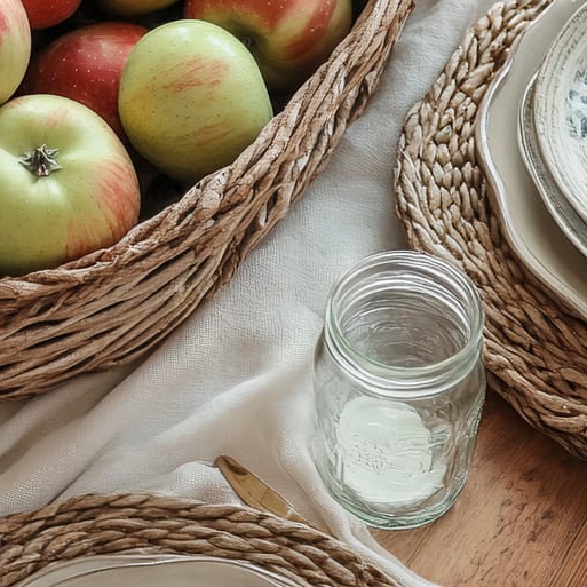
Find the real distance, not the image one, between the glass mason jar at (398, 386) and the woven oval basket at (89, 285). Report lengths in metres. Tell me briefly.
About 0.135 m.
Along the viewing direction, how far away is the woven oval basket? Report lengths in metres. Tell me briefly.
Roughly 1.035 m.
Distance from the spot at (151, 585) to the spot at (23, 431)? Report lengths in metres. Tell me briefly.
Just about 0.118 m.
